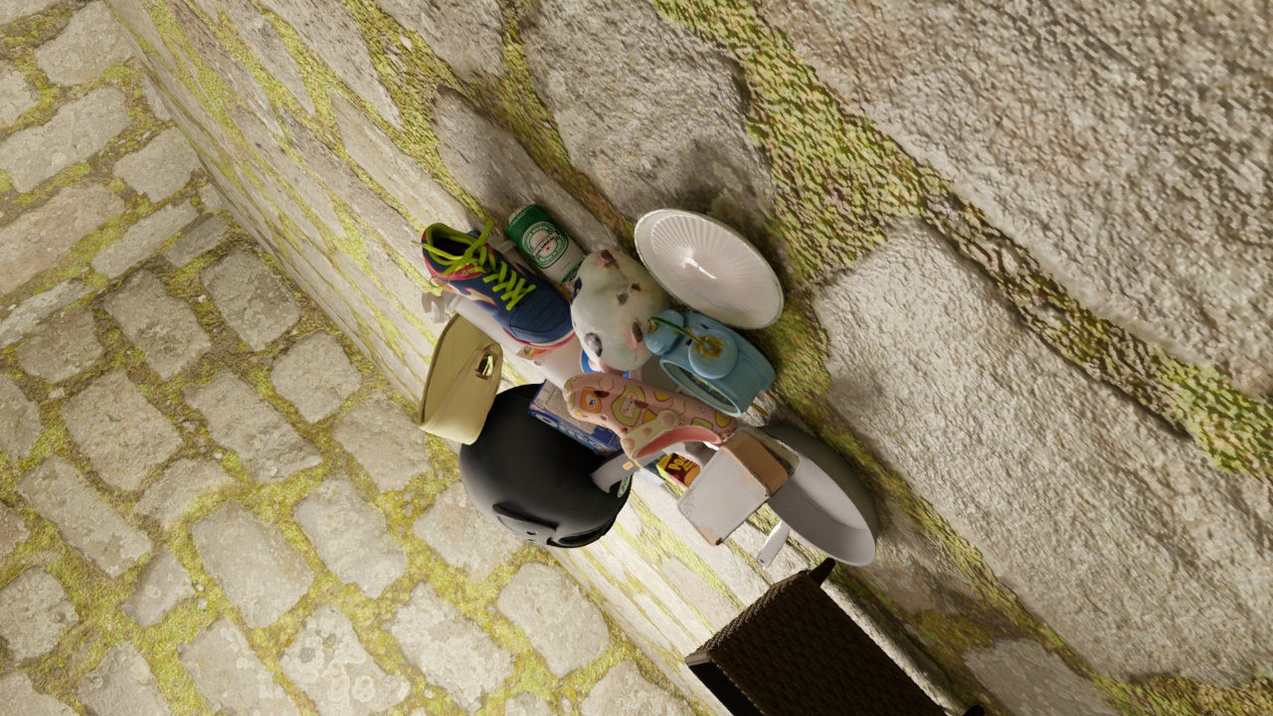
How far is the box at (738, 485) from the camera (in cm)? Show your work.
Edges: (776, 441), (692, 525)
True span across the line of sight ≈ 13.2 cm
Apparent span = √((776 - 692)² + (525 - 441)²) = 119 px
Focal length ≈ 910 px
Depth = focal length × true span / apparent span = 910 × 13.2 / 119 = 100.9 cm
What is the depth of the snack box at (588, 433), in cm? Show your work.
Edges: (533, 398), (664, 481)
True span across the line of sight ≈ 22.6 cm
Apparent span = √((664 - 533)² + (481 - 398)²) = 155 px
Depth = focal length × true span / apparent span = 910 × 22.6 / 155 = 132.7 cm
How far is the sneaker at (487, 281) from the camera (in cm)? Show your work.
Edges: (432, 223), (556, 347)
True span across the line of sight ≈ 21.0 cm
Apparent span = √((556 - 432)² + (347 - 223)²) = 175 px
Depth = focal length × true span / apparent span = 910 × 21.0 / 175 = 109.2 cm
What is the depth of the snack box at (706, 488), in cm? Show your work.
Edges: (663, 471), (746, 471)
True span across the line of sight ≈ 11.0 cm
Apparent span = 746 - 663 = 83 px
Depth = focal length × true span / apparent span = 910 × 11.0 / 83 = 120.6 cm
